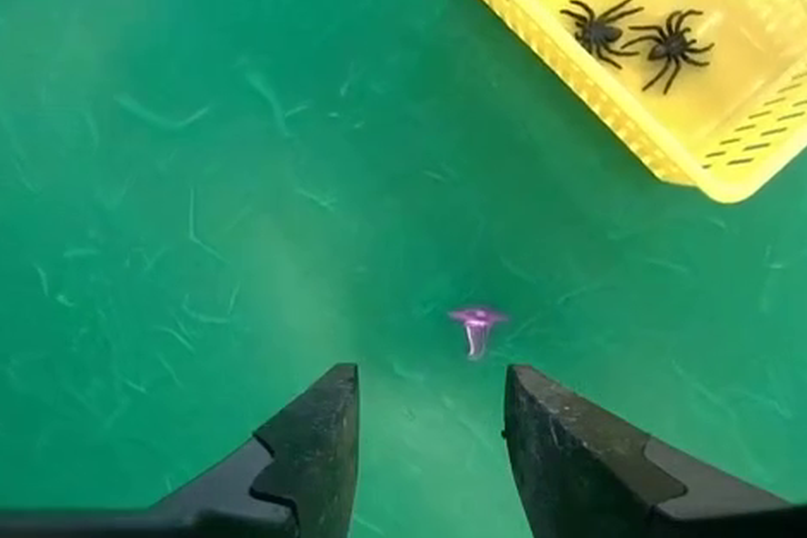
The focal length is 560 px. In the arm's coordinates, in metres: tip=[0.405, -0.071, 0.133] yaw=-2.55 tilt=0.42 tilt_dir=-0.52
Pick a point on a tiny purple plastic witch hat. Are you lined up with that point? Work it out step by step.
Tiny purple plastic witch hat: at (476, 327)
Going straight down, the gripper lands at: (480, 349)
Offset right in the picture ≈ -0.002 m
Offset up in the picture ≈ 0.010 m
Picture right, in the arm's axes = (cos(yaw), sin(yaw)) = (cos(-2.55), sin(-2.55)) = (-0.830, -0.558)
Picture up, in the arm's axes = (-sin(yaw), cos(yaw)) = (0.558, -0.830)
Move = offset right · picture right + offset up · picture up = -0.002 · (-0.830, -0.558) + 0.010 · (0.558, -0.830) = (0.007, -0.007) m
New position = tip + move = (0.405, -0.071) + (0.007, -0.007) = (0.412, -0.078) m
Length of the move = √(0.007² + (-0.007)²) = 0.010 m
Lined up (within 0.02 m)? 0.010 < 0.02, so yes
